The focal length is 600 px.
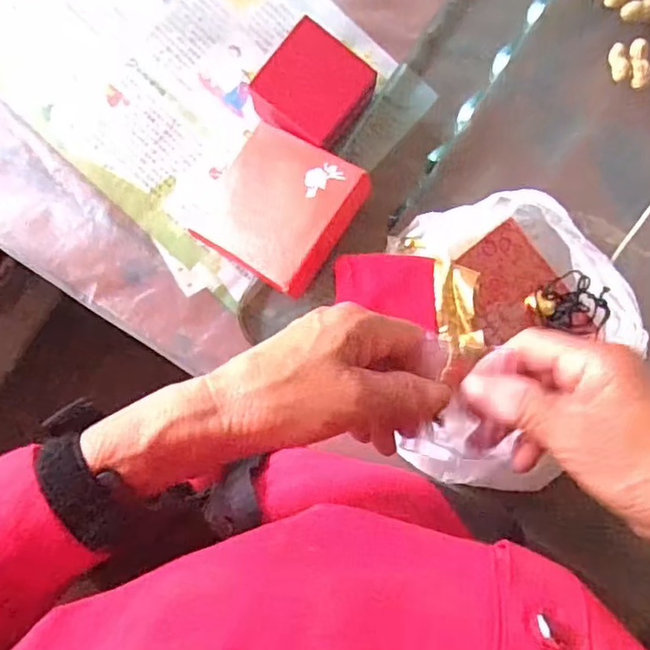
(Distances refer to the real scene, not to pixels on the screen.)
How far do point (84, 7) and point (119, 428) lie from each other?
1.107 ft

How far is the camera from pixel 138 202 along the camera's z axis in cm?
42.5

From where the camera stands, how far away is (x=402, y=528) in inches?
9.29

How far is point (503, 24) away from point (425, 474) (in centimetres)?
31.5

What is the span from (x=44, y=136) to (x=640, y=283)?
0.439 meters

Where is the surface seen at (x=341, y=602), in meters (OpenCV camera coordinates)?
(0.005, 0.087, 0.188)

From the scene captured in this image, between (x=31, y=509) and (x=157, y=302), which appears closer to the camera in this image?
(x=31, y=509)

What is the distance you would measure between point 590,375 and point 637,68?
0.256m

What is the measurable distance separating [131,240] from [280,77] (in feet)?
0.493

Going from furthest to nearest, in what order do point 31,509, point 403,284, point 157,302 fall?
point 157,302, point 403,284, point 31,509

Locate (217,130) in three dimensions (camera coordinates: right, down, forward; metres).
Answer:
(-0.076, -0.138, 0.430)

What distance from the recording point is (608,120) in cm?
43.3

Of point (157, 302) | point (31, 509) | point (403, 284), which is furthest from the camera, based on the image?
point (157, 302)

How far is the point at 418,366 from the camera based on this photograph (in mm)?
297

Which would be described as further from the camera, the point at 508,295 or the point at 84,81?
the point at 84,81

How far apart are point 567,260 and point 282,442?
0.802 feet

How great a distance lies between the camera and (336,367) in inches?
10.30

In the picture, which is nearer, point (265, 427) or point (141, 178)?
point (265, 427)

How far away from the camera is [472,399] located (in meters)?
0.292

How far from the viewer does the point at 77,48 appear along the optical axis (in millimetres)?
433

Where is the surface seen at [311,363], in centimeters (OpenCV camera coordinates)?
(-0.6, 1.6, 26.0)

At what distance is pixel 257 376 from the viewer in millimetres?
259

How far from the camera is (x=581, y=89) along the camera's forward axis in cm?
42.7
